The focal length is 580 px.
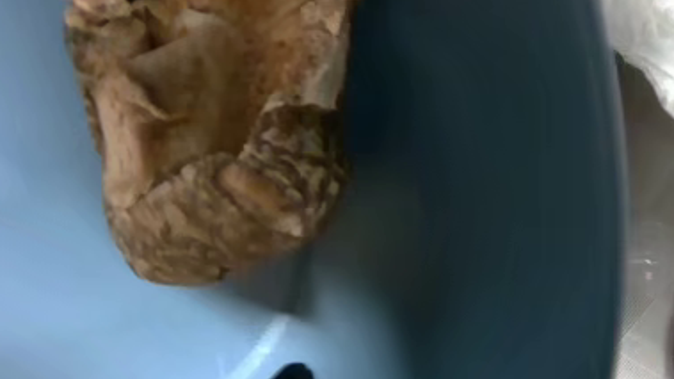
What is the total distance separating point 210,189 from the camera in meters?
0.083

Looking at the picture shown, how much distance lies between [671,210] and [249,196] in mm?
72

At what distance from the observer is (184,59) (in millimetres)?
85

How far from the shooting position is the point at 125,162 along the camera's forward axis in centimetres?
8.7

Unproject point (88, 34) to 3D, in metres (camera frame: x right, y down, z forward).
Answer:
(-0.034, -0.021, 0.085)

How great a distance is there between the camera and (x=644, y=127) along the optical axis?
92mm

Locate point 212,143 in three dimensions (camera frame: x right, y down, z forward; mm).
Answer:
(-17, -7, 86)

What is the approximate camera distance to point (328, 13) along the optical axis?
0.080m

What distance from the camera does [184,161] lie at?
0.085m

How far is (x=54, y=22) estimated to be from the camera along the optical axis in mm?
110

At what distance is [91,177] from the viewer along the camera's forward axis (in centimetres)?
11.9

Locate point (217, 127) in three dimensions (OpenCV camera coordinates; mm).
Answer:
(-17, -9, 86)

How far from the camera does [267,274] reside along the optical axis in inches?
4.55

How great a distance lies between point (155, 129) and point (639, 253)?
0.273 feet
